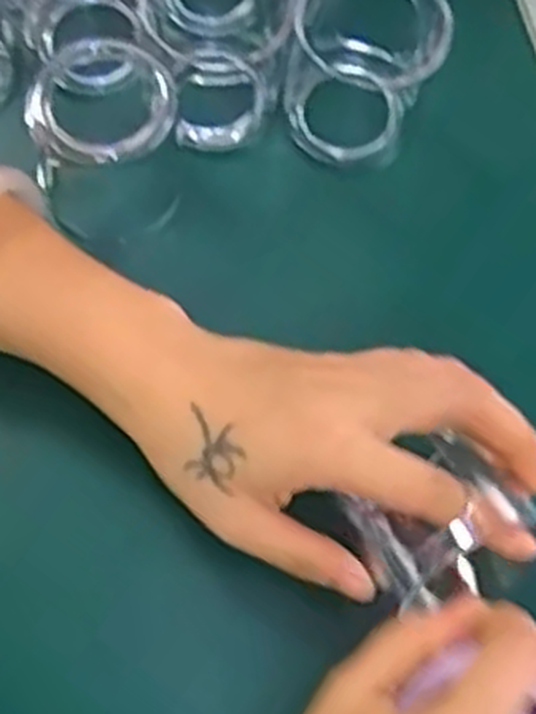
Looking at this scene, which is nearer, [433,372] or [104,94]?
[433,372]

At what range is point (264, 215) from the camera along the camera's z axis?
0.43 metres

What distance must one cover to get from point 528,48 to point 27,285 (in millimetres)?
260

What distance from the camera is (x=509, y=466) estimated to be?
0.34 meters

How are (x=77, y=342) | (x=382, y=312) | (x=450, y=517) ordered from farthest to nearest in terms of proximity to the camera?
1. (x=382, y=312)
2. (x=77, y=342)
3. (x=450, y=517)

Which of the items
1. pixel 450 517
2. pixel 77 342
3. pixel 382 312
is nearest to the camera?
pixel 450 517

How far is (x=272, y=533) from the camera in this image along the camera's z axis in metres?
0.34

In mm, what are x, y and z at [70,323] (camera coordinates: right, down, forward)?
(-70, -12, 356)

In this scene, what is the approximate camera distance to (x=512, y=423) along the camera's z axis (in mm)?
329

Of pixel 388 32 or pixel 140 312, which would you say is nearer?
pixel 140 312

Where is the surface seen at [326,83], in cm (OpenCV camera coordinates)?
(2.5, -11.9, 46.0)

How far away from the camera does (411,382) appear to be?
0.34m

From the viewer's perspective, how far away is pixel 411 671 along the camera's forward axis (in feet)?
0.98

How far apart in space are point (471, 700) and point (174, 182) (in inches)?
9.90

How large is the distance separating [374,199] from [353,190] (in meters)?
0.01

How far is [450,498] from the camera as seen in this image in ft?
1.05

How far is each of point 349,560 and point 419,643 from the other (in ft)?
0.15

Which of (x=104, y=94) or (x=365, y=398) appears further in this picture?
(x=104, y=94)

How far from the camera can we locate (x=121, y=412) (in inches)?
13.73

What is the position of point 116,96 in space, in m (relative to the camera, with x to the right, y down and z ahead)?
(-0.067, -0.115, 0.456)

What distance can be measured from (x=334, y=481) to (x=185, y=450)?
51mm

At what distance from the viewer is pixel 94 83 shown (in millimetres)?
450

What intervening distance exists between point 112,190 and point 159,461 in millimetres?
141
